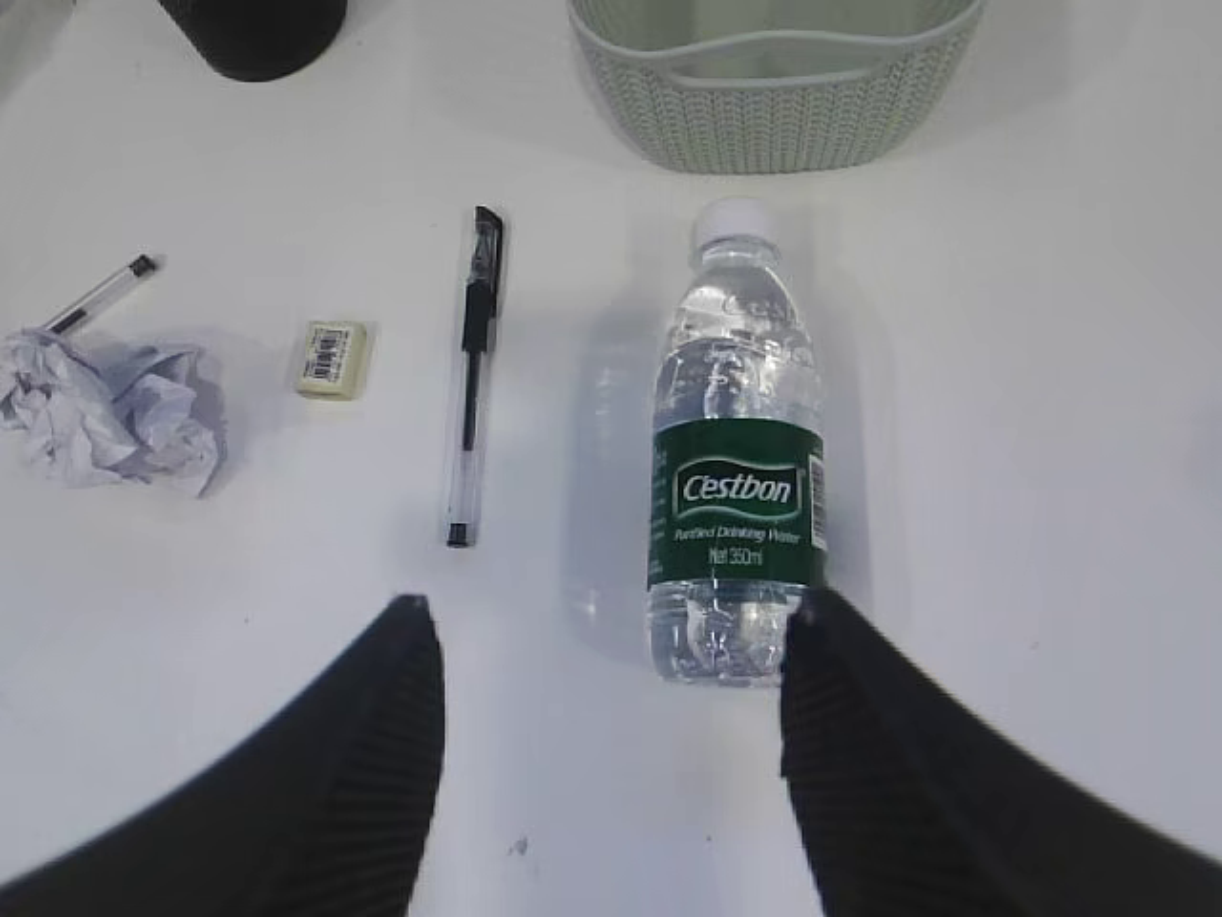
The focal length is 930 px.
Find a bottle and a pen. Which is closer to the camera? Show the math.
Bottle: at (736, 530), depth ≈ 29.7 cm
Pen: at (489, 228), depth ≈ 40.7 cm
Compare the depths: 29.7 < 40.7
Closer: bottle
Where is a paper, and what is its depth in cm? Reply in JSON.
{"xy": [104, 419], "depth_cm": 34.9}
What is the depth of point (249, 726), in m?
0.360
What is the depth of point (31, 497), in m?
0.406
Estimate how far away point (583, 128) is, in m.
0.425
